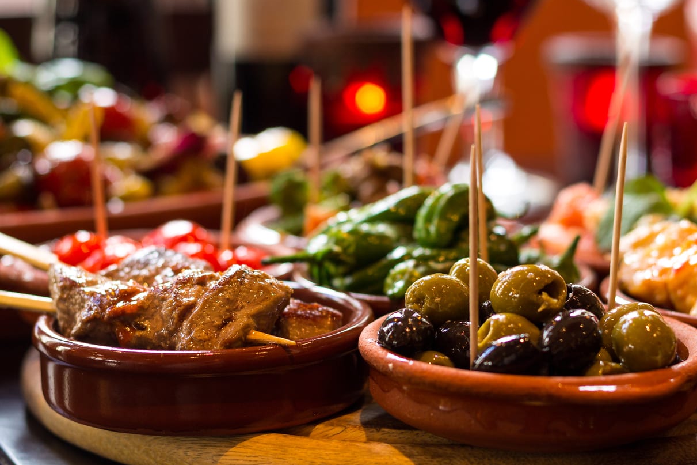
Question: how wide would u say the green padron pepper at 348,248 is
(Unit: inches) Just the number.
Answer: 0.7

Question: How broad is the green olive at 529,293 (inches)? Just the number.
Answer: 0.7

